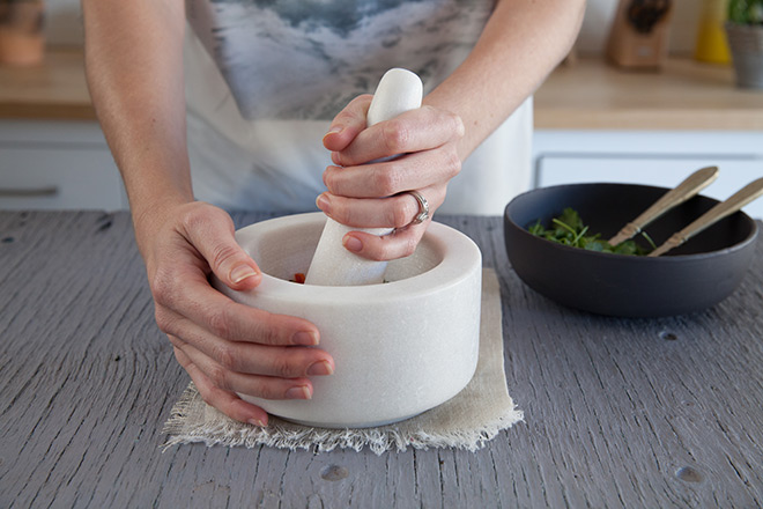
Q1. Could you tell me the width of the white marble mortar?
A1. 18.2 centimetres.

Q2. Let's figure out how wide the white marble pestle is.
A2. 4.5 centimetres.

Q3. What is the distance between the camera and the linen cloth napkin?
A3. 78.9 centimetres.

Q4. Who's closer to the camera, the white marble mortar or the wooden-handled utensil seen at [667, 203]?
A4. The white marble mortar.

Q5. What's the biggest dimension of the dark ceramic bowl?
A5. 19.3 centimetres.

